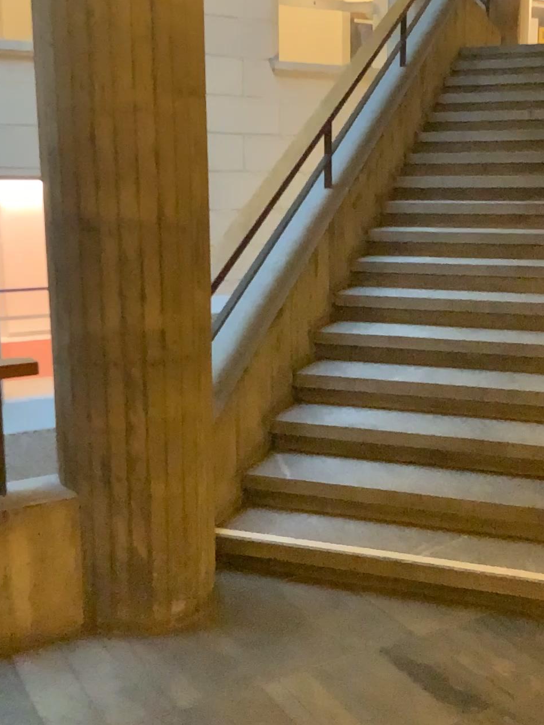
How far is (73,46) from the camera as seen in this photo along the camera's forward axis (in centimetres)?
280

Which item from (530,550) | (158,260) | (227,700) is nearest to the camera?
(227,700)

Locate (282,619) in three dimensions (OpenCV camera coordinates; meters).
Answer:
(0.04, 0.90, 3.24)

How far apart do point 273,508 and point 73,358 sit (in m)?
1.18

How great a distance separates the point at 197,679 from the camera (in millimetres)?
2862

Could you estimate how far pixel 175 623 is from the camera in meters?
3.16

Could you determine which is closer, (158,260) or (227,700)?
(227,700)

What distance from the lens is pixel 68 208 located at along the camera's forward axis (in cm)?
291

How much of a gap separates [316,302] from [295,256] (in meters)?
0.28

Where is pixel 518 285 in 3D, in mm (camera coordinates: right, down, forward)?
(1284, -400, 4712)

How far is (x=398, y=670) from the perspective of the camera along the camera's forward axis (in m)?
2.88

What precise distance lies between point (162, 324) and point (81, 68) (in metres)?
0.83

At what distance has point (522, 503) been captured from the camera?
361 cm

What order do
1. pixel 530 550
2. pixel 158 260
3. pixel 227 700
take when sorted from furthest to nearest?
pixel 530 550 → pixel 158 260 → pixel 227 700

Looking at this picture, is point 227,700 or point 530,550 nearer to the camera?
point 227,700

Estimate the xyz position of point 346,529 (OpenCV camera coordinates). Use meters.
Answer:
(0.30, 0.67, 3.67)

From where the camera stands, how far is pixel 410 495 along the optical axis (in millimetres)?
3749

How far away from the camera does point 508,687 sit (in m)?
2.75

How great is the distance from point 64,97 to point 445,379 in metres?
2.23

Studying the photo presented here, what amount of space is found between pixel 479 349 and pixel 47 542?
7.45ft

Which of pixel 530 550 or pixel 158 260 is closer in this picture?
pixel 158 260

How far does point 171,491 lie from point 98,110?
4.10ft

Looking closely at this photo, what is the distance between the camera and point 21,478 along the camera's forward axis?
3.22 metres
